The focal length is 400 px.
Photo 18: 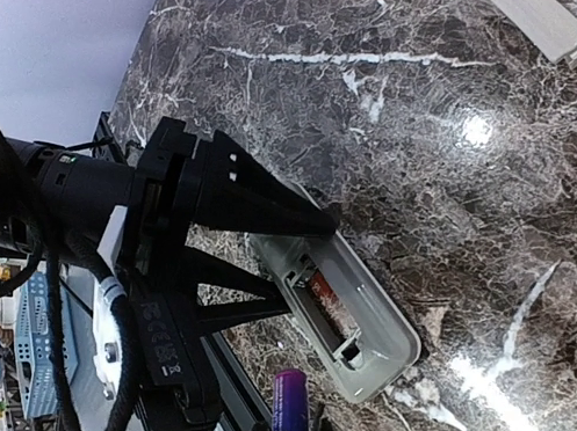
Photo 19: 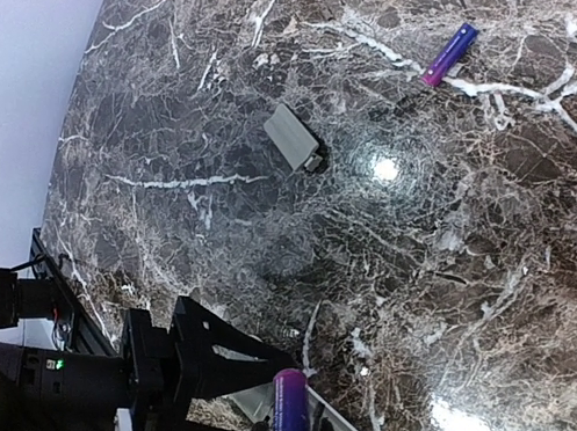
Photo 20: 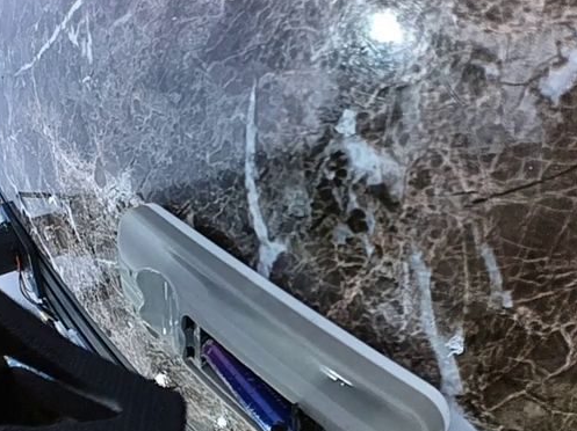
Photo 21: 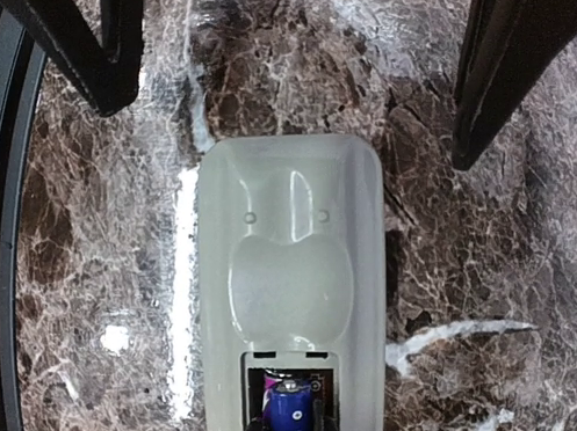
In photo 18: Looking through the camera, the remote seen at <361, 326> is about 19.4 cm away.
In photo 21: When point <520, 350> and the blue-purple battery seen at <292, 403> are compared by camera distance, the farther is point <520, 350>.
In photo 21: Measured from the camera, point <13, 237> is 12.4 cm away.
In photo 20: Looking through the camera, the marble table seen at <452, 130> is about 7.1 cm away.
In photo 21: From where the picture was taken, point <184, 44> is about 12.6 cm away.
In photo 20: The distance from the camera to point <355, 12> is 7.8 cm.
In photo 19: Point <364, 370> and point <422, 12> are 21.9 cm apart.
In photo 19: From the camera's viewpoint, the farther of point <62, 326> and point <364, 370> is point <62, 326>.
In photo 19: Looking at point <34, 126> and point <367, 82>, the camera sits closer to point <367, 82>.
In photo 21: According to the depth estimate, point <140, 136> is 12.3 cm from the camera.
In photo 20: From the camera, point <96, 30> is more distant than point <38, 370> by 7.6 cm.
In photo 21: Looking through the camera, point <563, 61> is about 11.5 cm away.
